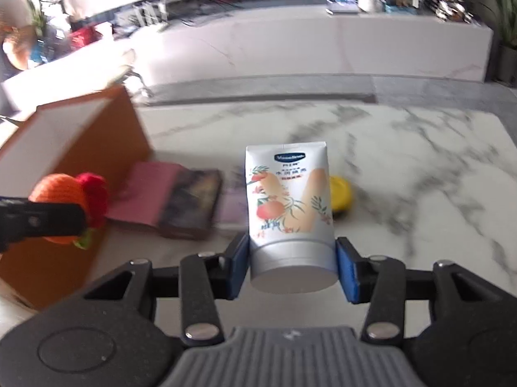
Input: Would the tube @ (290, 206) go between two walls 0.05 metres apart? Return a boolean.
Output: true
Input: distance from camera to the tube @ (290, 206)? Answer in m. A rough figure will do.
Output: Close to 0.13 metres.
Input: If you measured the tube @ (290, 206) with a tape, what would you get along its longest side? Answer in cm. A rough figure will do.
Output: Roughly 7 centimetres.
